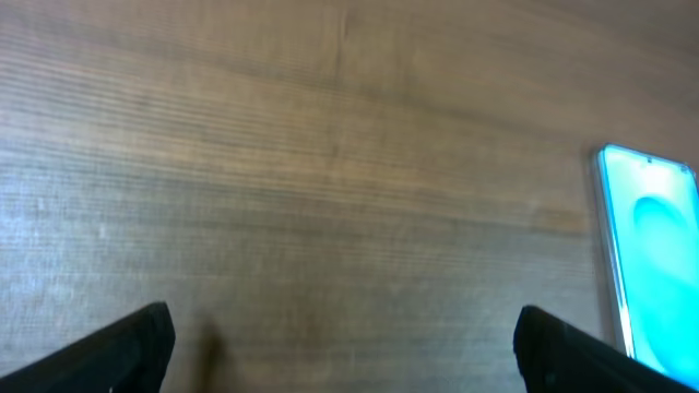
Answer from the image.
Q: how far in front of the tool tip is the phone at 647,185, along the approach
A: 108 mm
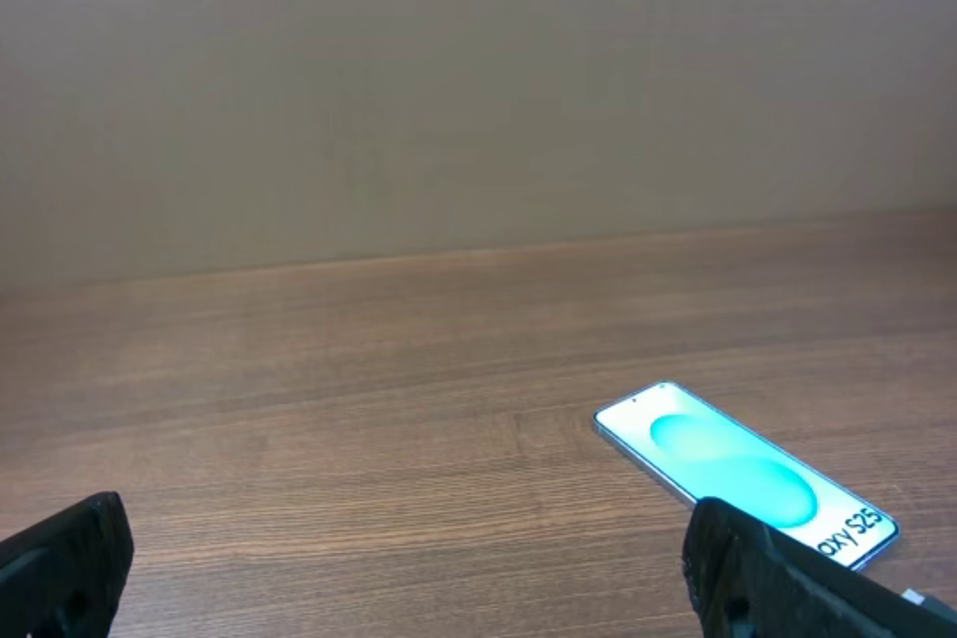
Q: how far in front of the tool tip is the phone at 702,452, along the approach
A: 195 mm
